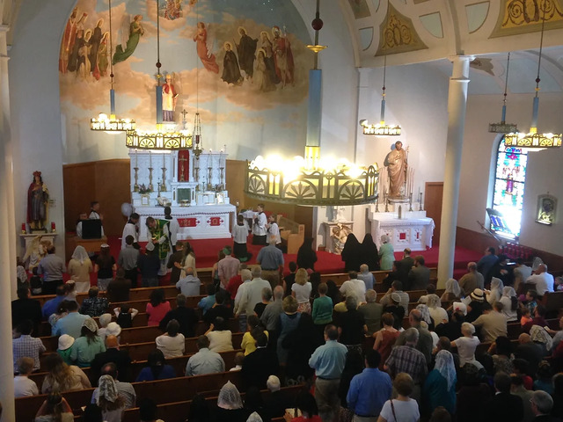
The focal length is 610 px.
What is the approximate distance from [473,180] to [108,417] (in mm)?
15003

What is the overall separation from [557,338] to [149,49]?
569 inches

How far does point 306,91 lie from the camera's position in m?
18.8

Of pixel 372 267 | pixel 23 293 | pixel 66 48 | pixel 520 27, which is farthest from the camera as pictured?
pixel 66 48

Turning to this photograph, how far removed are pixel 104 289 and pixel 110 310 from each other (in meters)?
1.67

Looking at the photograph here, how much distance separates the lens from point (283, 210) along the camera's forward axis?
19.9 metres

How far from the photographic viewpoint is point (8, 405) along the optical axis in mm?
6480

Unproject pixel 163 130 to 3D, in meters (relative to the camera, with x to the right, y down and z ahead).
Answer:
(-1.58, -1.07, 8.13)

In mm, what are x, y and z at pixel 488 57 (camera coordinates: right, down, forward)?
(5333, -3952, 15688)

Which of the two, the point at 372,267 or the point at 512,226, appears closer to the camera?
the point at 372,267

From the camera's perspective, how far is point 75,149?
1709cm

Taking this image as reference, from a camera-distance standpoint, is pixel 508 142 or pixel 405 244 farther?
pixel 405 244

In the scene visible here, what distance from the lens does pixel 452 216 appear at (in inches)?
517

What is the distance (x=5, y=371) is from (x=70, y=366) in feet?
2.29

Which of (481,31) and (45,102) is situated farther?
(45,102)

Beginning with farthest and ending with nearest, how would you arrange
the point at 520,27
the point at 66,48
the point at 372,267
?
the point at 66,48
the point at 372,267
the point at 520,27

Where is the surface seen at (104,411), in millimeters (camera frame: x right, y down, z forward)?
(-1769, 2006, 6082)

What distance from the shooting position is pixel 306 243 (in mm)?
12703

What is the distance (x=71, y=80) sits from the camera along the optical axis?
16.5 metres

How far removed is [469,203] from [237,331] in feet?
37.9

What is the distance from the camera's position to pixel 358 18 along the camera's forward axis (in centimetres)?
1598

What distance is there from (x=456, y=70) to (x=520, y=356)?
6891 mm

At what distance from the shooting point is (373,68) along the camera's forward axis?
17.0 m
